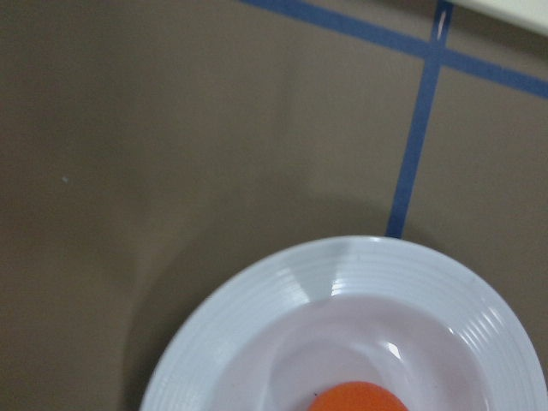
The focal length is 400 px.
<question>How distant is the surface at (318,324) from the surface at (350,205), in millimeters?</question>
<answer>It comes to 68 millimeters.</answer>
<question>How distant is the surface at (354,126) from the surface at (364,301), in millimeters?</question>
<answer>It comes to 97 millimeters.</answer>
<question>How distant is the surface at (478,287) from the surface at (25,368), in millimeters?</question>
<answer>It comes to 238 millimeters.</answer>
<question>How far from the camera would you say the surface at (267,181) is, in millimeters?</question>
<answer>220 millimeters from the camera.</answer>
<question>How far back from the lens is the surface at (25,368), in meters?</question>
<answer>Close to 0.207 meters.</answer>
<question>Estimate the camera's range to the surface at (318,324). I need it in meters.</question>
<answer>About 0.207 meters.</answer>
